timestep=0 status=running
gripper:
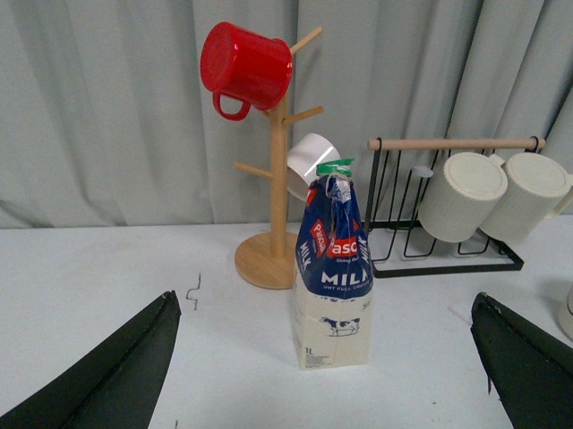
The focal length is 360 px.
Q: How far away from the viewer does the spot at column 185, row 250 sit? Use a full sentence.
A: In this image, the depth of the spot at column 185, row 250 is roughly 55.2 centimetres.
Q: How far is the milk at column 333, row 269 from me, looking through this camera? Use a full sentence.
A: The milk at column 333, row 269 is at a depth of 30.0 centimetres.
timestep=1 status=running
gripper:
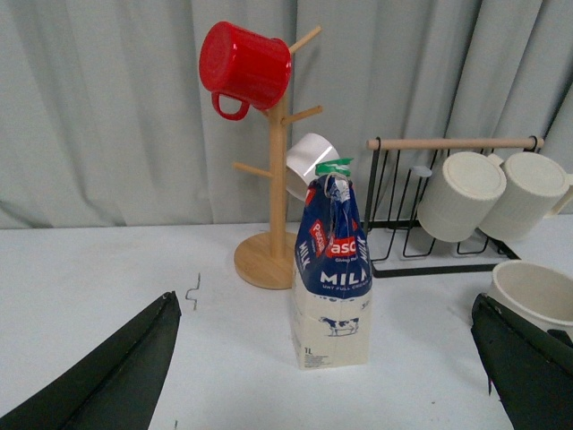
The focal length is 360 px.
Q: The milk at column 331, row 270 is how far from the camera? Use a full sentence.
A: The photo places the milk at column 331, row 270 at a depth of 30.1 centimetres.
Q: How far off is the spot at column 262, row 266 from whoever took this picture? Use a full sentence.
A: The estimated depth of the spot at column 262, row 266 from the camera is 49.8 centimetres.
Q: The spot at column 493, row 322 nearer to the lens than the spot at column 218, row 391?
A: yep
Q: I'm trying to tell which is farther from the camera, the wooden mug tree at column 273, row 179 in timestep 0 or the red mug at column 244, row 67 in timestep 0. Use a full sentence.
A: Between the wooden mug tree at column 273, row 179 in timestep 0 and the red mug at column 244, row 67 in timestep 0, the more distant from the lens is the wooden mug tree.
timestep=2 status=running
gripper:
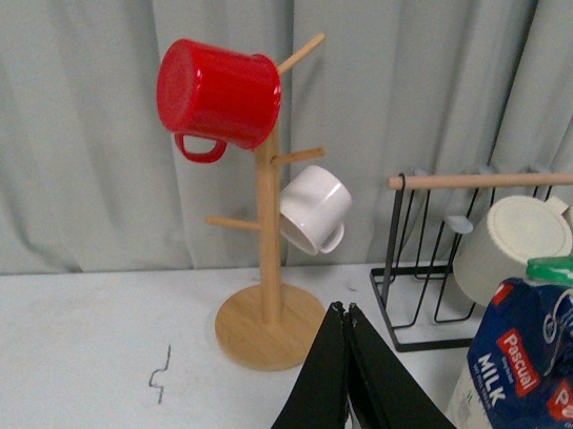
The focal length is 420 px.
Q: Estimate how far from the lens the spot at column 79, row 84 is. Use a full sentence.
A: The depth of the spot at column 79, row 84 is 39.9 centimetres.
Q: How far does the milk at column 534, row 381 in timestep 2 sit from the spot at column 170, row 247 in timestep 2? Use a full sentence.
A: The milk at column 534, row 381 in timestep 2 lies at a distance from the spot at column 170, row 247 in timestep 2 of about 41.9 centimetres.
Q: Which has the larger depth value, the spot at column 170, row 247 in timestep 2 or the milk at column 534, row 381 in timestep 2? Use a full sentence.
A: Of the spot at column 170, row 247 in timestep 2 and the milk at column 534, row 381 in timestep 2, the more remote from the camera is the spot at column 170, row 247 in timestep 2.
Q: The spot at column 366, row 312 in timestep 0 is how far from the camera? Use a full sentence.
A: The distance between the lens and the spot at column 366, row 312 in timestep 0 is 33.2 centimetres.
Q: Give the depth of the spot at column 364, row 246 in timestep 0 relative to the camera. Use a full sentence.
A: The spot at column 364, row 246 in timestep 0 lies at roughly 30.3 centimetres from the camera.
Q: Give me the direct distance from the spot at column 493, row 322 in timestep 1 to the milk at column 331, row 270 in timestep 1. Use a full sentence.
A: The Euclidean distance from the spot at column 493, row 322 in timestep 1 to the milk at column 331, row 270 in timestep 1 measures 21.2 centimetres.
